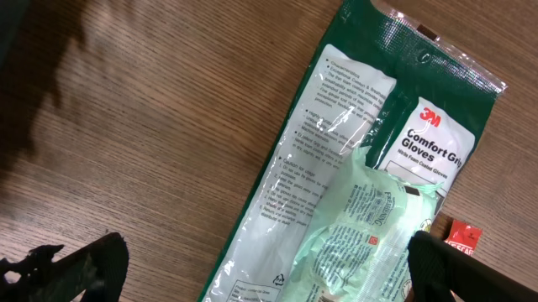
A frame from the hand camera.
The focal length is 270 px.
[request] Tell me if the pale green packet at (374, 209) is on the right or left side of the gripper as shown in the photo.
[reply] right
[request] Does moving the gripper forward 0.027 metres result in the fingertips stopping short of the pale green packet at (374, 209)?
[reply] yep
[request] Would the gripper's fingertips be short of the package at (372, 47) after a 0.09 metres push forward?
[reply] yep
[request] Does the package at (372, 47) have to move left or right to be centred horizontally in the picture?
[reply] left
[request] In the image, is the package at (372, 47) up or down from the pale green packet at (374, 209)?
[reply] up
